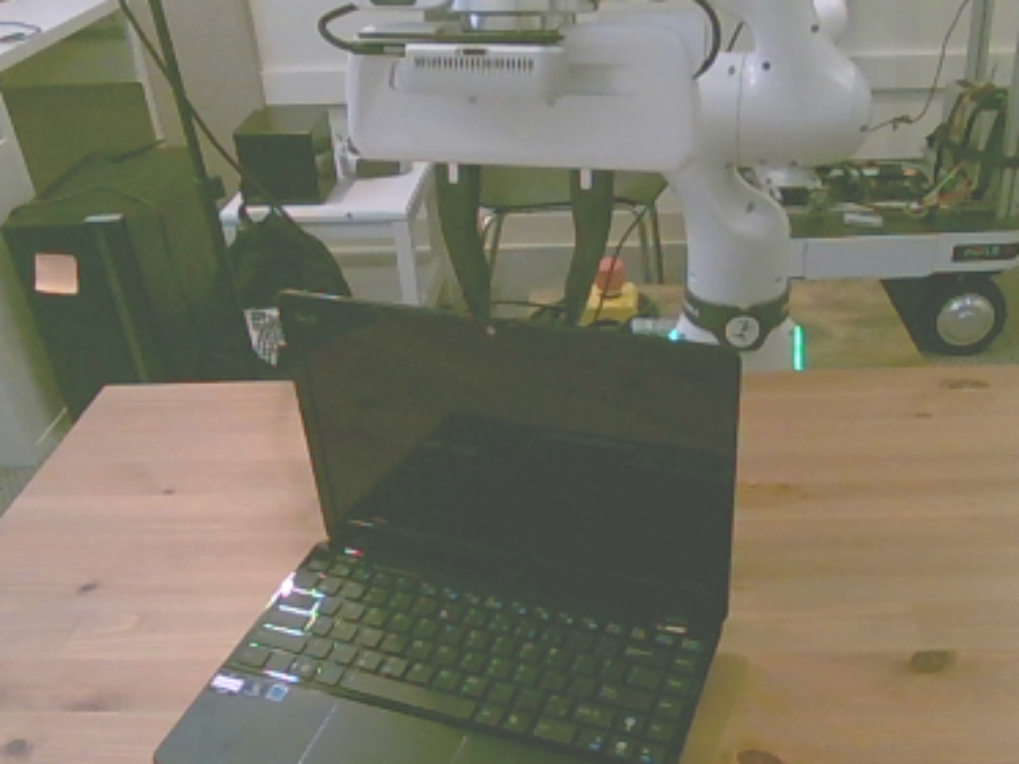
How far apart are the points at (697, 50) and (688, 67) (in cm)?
1.4
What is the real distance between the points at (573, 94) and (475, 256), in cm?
11.7
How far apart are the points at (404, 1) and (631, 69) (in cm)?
12.3
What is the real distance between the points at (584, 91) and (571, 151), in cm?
3.2
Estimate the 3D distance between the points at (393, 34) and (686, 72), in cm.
15.9
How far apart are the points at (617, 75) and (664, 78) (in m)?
0.026
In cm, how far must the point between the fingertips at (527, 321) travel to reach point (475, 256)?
5.0
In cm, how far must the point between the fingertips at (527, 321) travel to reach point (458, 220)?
7.2
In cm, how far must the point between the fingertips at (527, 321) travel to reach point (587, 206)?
8.5
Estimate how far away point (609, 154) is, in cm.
57.3
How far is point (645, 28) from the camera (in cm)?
54.2
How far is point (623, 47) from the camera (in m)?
0.549
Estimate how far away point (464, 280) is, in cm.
63.4
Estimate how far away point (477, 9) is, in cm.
53.8
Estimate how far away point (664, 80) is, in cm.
54.9
